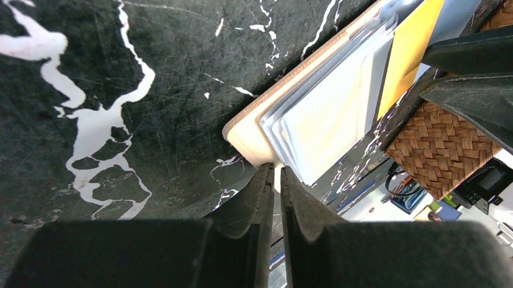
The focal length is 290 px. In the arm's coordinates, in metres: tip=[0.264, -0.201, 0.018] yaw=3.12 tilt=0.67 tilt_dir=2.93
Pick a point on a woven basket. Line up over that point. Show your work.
Woven basket: pixel (441, 149)
Going straight down, the gripper lands at: (269, 161)
Offset right in the picture ≈ 0.176 m
Offset up in the picture ≈ -0.112 m, ignoring height (the point only appears above the landing spot because of the viewpoint)
Picture right, in the arm's axes = (cos(yaw), sin(yaw)) = (cos(3.12), sin(3.12)) = (-1.000, 0.022)
Picture up, in the arm's axes = (-sin(yaw), cos(yaw)) = (-0.022, -1.000)
Move = offset right · picture right + offset up · picture up = 0.176 · (-1.000, 0.022) + (-0.112) · (-0.022, -1.000) = (-0.174, 0.116) m
Target = tip + move = (0.264, -0.201) + (-0.174, 0.116) = (0.090, -0.085) m
Distance to move = √((-0.174)² + 0.116²) = 0.209 m
Already lined up (within 0.02 m)? 0.209 ≥ 0.02, so no
